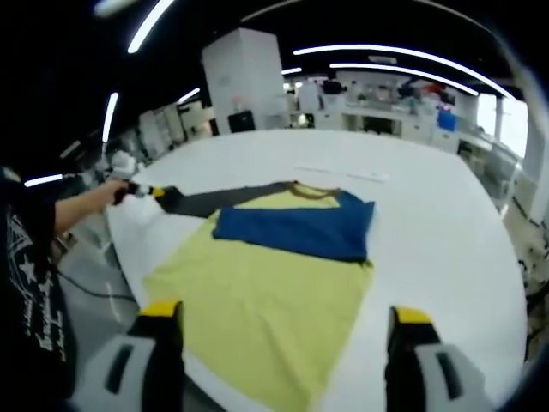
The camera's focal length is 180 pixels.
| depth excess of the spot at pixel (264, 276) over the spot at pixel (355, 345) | 103mm |
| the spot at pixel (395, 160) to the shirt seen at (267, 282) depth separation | 298mm |
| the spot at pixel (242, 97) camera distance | 2239mm |
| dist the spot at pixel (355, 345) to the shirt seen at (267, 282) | 155mm |
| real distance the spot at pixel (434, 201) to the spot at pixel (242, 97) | 2841mm |
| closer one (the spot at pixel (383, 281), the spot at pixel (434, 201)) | the spot at pixel (383, 281) |
